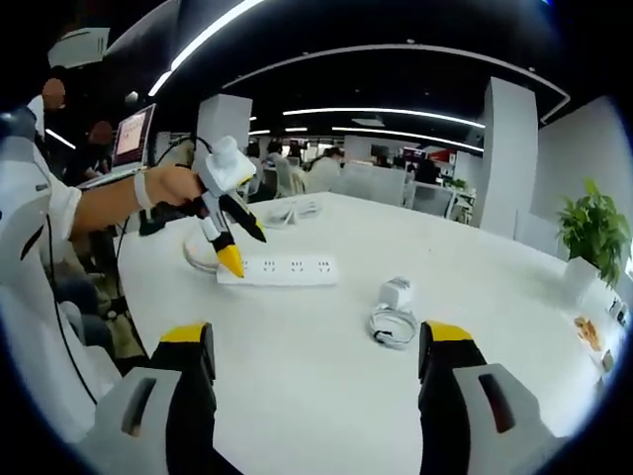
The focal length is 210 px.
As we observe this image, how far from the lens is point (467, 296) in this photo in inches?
12.23

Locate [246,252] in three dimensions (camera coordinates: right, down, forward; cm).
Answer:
(-14.6, 3.4, 43.0)

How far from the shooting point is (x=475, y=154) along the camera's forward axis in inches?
142.79

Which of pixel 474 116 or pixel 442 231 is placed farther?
pixel 474 116

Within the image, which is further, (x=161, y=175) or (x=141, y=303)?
(x=161, y=175)

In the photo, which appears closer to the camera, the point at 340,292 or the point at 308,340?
the point at 308,340

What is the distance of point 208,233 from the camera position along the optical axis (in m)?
0.27

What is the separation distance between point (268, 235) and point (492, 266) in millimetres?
640

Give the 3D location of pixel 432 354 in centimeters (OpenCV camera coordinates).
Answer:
(5.1, 5.2, 7.0)

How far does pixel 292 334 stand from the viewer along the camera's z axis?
23.2cm

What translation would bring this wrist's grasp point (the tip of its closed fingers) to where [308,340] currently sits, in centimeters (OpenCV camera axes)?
(-2.0, 6.7, 9.7)

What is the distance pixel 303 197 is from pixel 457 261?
809 millimetres

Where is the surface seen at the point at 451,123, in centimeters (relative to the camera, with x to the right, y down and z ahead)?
(311.1, -260.0, 351.0)

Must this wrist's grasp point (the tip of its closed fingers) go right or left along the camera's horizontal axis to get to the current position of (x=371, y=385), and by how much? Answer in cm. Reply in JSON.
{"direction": "right", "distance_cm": 4.5}

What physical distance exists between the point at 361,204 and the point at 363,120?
4.47 m

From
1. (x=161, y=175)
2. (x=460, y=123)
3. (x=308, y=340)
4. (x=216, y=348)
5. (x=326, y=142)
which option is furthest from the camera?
(x=326, y=142)

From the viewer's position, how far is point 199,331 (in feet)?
0.29

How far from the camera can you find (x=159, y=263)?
13.40 inches

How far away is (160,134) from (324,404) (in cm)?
586.6

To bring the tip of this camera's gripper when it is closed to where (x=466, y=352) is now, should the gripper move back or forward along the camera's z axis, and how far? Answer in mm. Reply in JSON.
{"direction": "back", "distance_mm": 65}

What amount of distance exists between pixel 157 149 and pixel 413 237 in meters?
5.68

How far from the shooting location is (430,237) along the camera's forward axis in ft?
2.04

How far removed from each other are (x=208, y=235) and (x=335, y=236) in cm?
36.5

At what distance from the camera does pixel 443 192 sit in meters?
1.65

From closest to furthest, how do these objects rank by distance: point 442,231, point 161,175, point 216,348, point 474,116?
point 216,348, point 161,175, point 442,231, point 474,116

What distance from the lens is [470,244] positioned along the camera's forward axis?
58.9cm

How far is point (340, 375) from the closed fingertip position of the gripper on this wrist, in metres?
0.10
